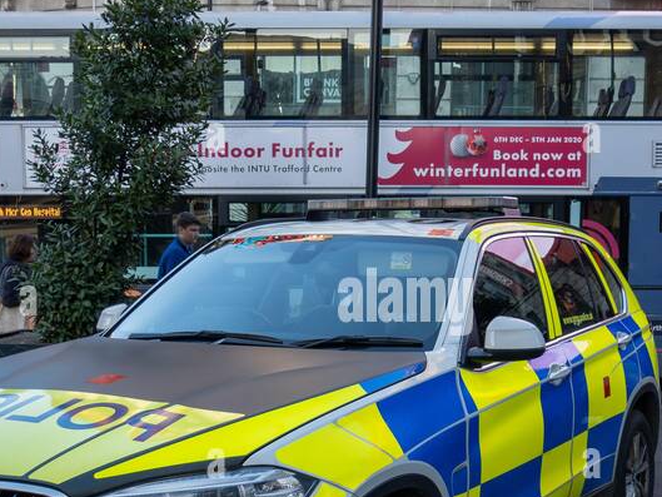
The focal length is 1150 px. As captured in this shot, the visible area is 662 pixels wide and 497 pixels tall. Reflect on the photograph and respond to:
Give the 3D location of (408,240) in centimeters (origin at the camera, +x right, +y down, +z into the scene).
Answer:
(36, -3, 528)

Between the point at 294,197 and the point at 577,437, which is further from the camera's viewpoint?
the point at 294,197

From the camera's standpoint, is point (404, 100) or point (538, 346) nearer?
point (538, 346)

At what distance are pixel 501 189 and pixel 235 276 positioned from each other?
26.7 feet

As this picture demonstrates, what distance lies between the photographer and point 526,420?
5021 mm

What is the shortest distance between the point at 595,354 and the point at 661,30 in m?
7.87

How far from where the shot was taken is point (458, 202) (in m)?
6.11

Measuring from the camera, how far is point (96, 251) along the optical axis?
31.3ft

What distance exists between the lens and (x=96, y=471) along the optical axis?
348cm

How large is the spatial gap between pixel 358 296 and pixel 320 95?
8863 mm

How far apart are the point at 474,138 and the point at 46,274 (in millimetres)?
5730

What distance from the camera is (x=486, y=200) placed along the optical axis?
20.7ft

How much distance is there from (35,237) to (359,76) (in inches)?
165

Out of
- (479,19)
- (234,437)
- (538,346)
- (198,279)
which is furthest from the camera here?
(479,19)

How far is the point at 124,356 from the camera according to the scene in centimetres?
475

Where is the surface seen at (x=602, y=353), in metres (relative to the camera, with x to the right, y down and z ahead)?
(1.46, 0.56, 6.07)

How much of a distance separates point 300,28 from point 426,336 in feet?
31.0

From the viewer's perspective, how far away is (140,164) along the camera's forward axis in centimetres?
954

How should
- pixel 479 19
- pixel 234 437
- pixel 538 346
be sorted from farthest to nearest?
1. pixel 479 19
2. pixel 538 346
3. pixel 234 437

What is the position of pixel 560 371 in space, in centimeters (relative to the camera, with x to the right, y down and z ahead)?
(110, 59, 542)

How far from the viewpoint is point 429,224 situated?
5502 mm

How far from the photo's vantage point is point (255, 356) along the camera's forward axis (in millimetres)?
4579

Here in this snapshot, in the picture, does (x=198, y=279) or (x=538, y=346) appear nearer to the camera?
(x=538, y=346)
